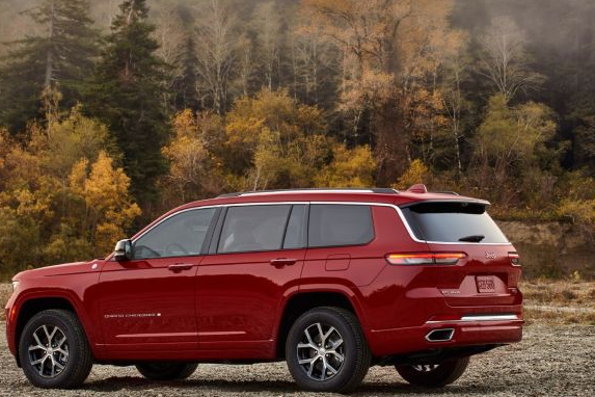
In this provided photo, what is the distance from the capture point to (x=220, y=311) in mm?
10308

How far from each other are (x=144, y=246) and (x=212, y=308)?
3.88 feet

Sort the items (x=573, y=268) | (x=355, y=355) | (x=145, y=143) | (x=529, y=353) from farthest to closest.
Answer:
(x=145, y=143) > (x=573, y=268) > (x=529, y=353) > (x=355, y=355)

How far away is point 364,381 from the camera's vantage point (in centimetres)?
1158

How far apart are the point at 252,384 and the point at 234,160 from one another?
220 feet

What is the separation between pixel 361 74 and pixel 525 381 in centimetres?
4681

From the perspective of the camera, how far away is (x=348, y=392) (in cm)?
975

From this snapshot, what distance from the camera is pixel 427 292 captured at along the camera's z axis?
9.42 metres

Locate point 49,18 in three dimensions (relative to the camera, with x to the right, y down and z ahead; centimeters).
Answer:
(-1971, -1431, 7933)

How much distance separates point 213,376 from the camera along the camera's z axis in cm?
1255

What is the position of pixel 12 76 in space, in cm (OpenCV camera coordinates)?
(-2159, -926, 7571)

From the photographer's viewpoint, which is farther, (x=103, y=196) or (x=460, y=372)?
(x=103, y=196)

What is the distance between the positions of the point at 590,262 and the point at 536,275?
3429 millimetres

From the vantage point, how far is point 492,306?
9887 mm

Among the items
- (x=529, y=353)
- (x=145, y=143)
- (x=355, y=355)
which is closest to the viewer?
(x=355, y=355)

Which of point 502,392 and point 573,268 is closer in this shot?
point 502,392

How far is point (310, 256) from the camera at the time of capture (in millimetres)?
9977

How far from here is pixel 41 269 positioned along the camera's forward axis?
37.9ft

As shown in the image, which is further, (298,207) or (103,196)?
(103,196)

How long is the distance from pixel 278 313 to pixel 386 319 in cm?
115

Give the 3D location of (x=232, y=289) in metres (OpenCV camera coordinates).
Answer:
(-0.67, 0.93, 10.25)

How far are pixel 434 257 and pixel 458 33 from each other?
47.8 metres

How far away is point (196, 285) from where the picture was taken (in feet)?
34.3
